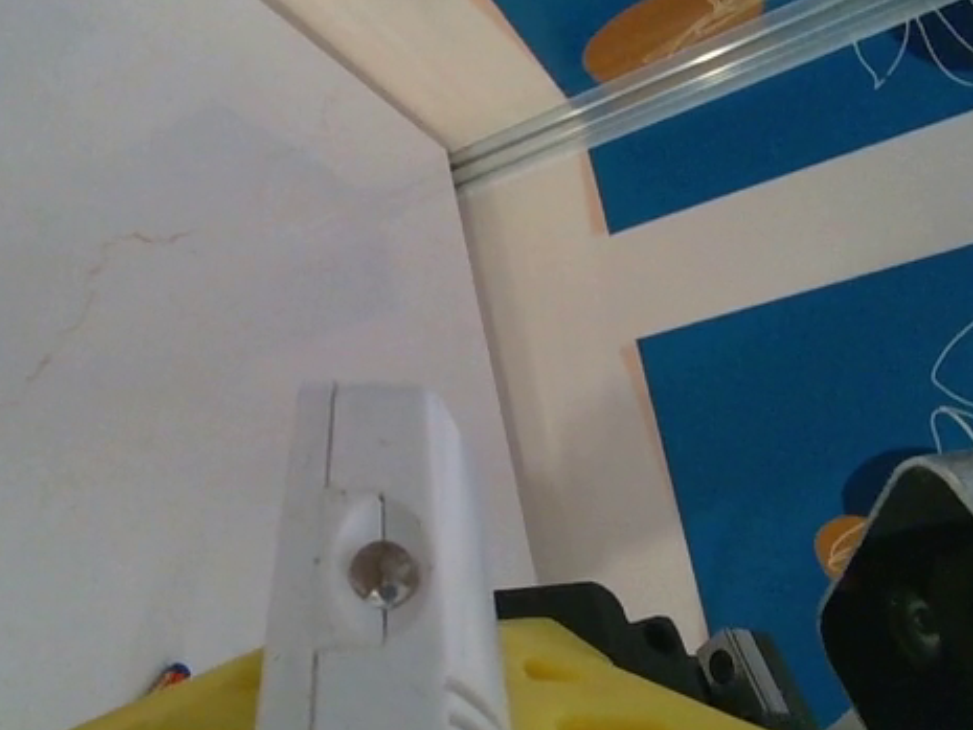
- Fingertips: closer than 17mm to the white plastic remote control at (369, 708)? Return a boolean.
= False
